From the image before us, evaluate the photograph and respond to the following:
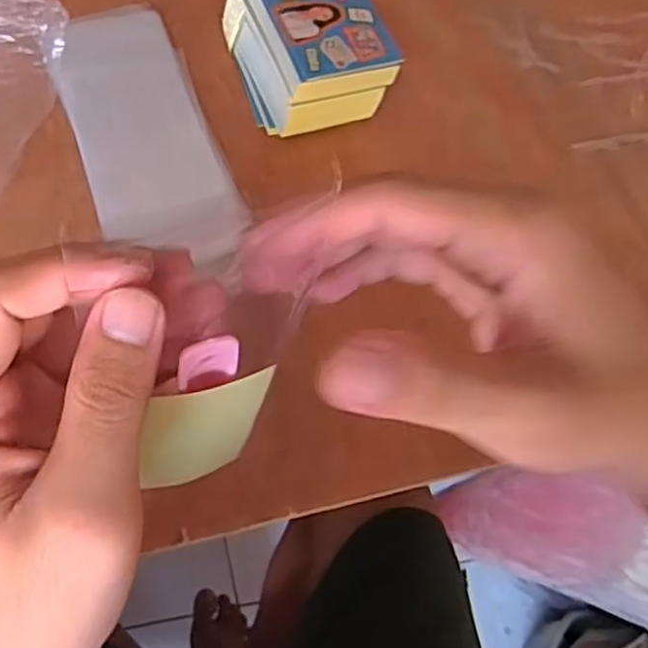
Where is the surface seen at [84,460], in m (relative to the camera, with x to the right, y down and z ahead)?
(-0.057, 0.032, 0.162)

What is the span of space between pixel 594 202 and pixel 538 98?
0.08 m

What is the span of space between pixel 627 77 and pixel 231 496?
384 mm

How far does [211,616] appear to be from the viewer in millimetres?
1000

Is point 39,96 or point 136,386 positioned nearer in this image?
point 136,386

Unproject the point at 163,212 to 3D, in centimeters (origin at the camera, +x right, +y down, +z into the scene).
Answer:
(-9.1, -6.2, 38.3)

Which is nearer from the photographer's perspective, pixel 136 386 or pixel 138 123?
pixel 136 386

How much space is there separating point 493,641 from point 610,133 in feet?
3.41

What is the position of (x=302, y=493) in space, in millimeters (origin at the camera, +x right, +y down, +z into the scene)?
(-13, 77, 334)

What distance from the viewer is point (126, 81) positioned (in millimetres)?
414

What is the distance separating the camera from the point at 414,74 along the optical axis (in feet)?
1.55

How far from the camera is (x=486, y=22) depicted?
509mm

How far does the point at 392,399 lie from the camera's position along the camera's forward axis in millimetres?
180

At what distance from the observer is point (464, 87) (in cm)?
47.6

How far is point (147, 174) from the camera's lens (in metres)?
0.39

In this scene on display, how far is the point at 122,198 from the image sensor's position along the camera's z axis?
1.248ft

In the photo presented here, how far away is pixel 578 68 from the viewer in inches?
19.85

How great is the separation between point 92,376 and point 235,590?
3.703 feet
